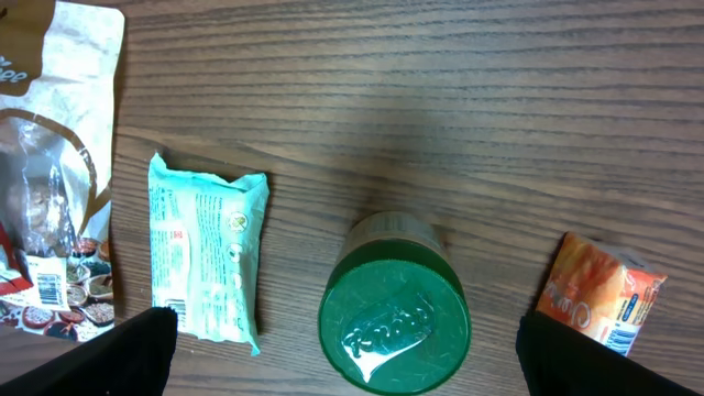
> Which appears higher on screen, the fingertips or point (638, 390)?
The fingertips are higher in the photo.
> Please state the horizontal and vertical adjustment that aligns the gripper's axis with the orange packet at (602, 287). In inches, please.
The sideways and vertical offset from the gripper's axis to the orange packet at (602, 287) is 4.8 in right and 1.6 in down.
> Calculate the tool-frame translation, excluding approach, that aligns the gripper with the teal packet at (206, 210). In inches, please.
In the tool frame, pointing the fingers straight at the teal packet at (206, 210) calls for a shift of 3.4 in left and 1.0 in down.
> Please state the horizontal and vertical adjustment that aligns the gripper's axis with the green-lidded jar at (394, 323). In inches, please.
It's 0.7 in right and 1.6 in down in the gripper's frame.
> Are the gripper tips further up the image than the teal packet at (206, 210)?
No.
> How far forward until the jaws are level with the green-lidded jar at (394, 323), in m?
Around 0.042 m to go.
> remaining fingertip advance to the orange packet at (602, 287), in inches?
Looks like 2.6 in.
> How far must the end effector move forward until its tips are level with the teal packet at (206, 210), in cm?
About 11.9 cm along the axis.
